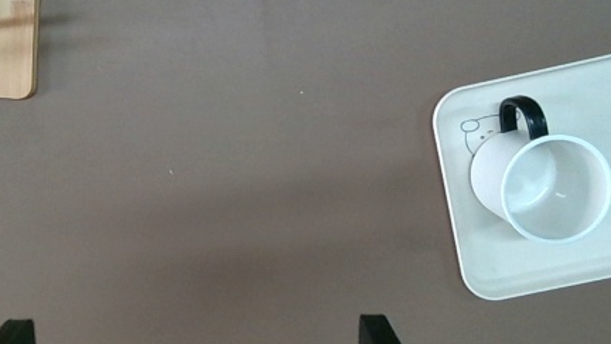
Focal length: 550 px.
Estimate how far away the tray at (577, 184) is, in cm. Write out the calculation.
Physical size ≈ 21.7 cm
Opposite edges: (554, 68), (596, 279)
Size in the image = √((596 - 554)² + (279 - 68)²) = 215 px
Depth = focal length · physical size / size in the image = 550 · 21.7 / 215 = 55.5 cm
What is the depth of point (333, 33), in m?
0.54
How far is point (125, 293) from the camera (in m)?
0.57
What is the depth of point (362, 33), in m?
0.54
